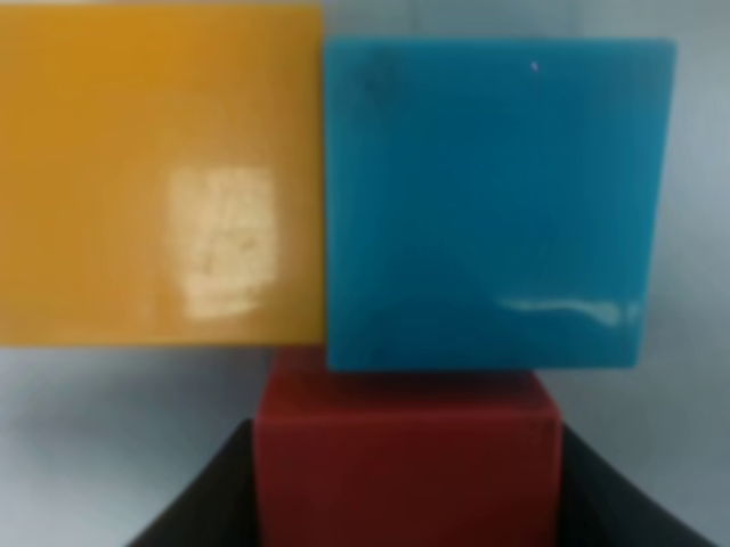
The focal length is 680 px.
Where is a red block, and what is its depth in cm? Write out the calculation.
Position in the image: (399, 460)
Endpoints: (254, 447), (559, 447)
Apparent size = 559 - 254 = 305 px
True size ~ 4.3 cm
Distance = focal length * true size / apparent size = 680 * 4.3 / 305 = 9.6 cm
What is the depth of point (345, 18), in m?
0.11
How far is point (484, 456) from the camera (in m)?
0.10
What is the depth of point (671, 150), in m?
0.12
